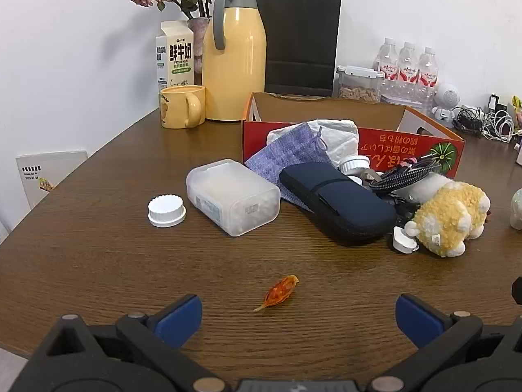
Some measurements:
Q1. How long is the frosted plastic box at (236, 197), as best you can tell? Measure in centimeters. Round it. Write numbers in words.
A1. ten centimetres

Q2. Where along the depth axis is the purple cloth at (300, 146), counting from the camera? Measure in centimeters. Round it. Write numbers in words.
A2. thirty-six centimetres

